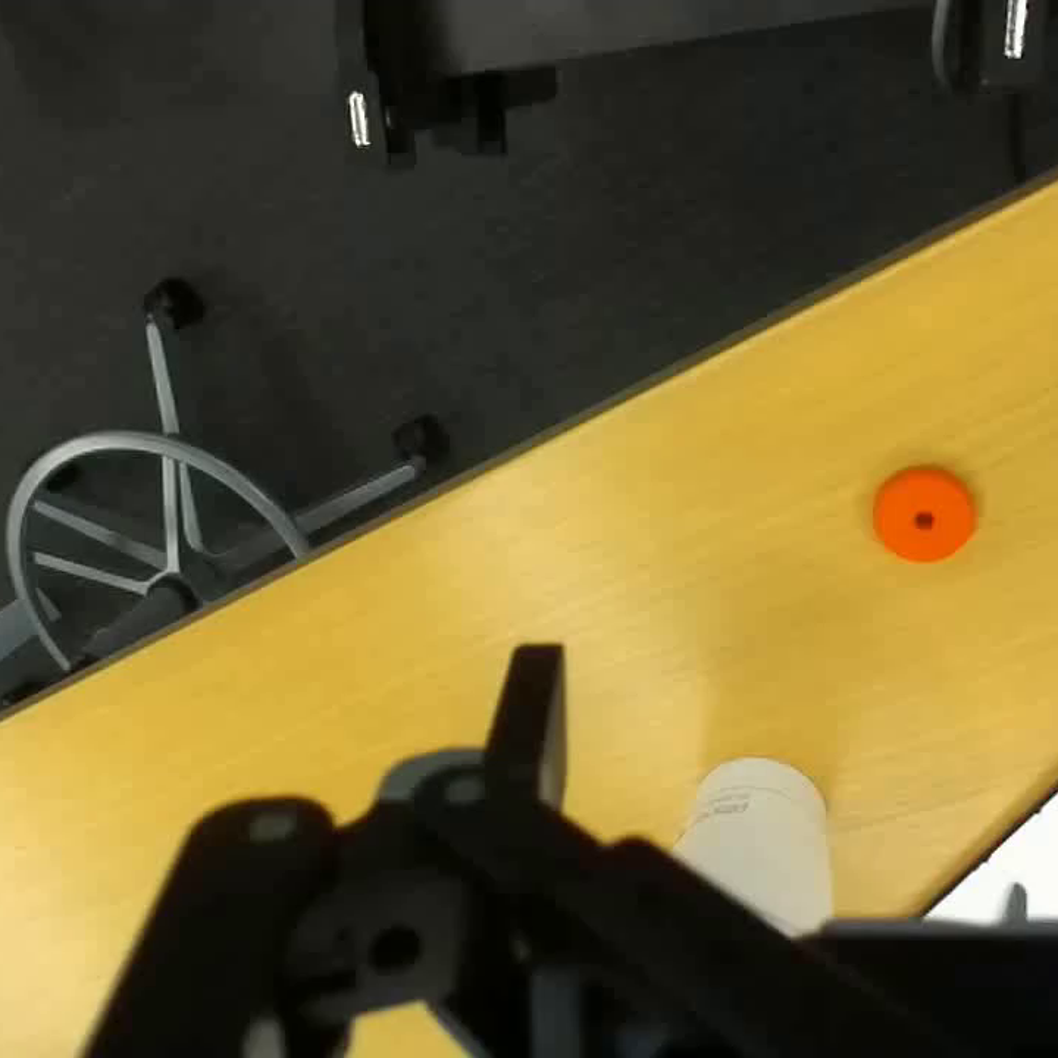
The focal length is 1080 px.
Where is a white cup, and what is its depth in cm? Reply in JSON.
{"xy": [750, 842], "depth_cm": 42.1}
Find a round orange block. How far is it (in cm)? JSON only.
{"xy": [920, 509], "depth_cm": 40.7}
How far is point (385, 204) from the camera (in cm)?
150.5
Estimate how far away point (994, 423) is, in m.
0.397
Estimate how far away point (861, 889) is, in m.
0.506
